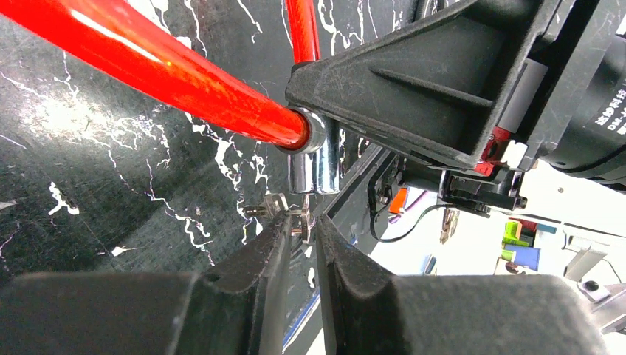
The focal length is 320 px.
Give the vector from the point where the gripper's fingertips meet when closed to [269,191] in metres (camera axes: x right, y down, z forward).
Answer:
(-0.025, -0.010, 0.080)

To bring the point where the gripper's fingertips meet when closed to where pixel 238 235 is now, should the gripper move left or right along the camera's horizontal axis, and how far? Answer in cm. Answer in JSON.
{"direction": "left", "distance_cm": 4.4}

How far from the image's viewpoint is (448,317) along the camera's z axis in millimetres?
31

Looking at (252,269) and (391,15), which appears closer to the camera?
(252,269)

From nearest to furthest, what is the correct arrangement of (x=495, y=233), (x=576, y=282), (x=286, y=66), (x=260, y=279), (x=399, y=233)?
(x=260, y=279), (x=286, y=66), (x=399, y=233), (x=576, y=282), (x=495, y=233)

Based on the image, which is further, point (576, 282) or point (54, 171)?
point (576, 282)

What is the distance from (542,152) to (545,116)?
0.043 ft

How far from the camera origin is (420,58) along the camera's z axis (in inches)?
5.12

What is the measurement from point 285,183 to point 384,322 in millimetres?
207

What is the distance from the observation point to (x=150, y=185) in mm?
153

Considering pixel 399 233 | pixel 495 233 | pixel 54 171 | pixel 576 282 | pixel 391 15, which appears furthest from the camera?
pixel 495 233

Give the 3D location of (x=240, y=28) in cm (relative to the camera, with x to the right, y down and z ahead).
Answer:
(-3.7, -8.3, 17.5)

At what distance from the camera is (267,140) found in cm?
9.7

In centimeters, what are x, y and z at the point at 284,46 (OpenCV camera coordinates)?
(-1.5, -8.7, 20.7)

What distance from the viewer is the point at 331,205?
1.048 ft

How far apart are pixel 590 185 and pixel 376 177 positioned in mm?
221

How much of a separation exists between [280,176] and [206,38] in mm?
107

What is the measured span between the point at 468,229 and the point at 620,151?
2.807 m

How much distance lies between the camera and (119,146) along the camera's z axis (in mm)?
137

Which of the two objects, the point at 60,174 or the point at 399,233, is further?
the point at 399,233

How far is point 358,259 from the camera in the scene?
3.49 inches

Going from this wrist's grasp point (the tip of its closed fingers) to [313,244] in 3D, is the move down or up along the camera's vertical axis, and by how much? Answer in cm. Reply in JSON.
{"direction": "down", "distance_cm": 4.5}

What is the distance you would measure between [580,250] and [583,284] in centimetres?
13.1

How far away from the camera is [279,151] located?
0.749ft

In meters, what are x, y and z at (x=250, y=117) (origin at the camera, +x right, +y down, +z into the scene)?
(-0.014, -0.016, 0.081)

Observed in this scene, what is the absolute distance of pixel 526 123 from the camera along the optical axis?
4.80 inches

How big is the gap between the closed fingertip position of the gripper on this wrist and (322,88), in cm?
5.9
